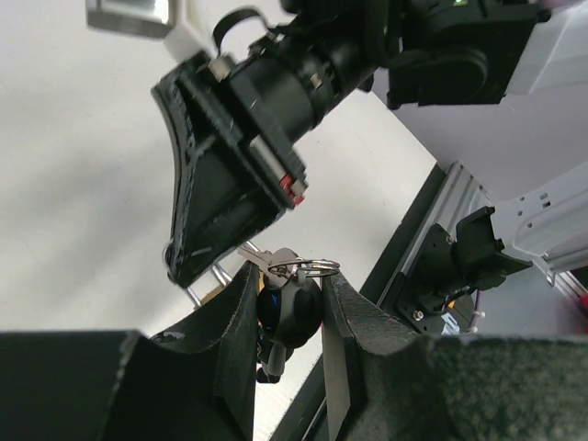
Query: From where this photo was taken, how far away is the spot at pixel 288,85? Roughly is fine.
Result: Its depth is about 21 cm.
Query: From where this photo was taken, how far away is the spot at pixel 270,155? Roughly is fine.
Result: Its depth is about 20 cm.
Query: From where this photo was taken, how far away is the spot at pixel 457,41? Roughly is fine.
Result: Its depth is about 20 cm.
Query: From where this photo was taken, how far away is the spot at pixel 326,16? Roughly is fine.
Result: Its depth is about 20 cm.
